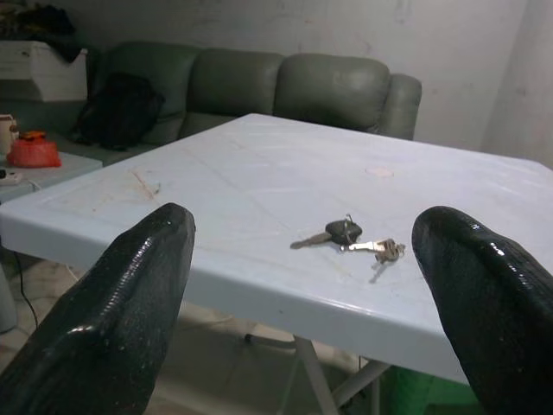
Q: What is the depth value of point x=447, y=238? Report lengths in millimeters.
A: About 85mm.
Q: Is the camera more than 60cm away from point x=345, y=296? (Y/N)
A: N.
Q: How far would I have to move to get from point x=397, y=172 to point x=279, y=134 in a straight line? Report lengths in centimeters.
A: About 29.7cm.
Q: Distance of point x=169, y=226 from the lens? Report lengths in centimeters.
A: About 8.2cm.
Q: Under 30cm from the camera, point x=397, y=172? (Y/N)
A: N.
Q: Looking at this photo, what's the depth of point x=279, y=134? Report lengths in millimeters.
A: About 816mm.
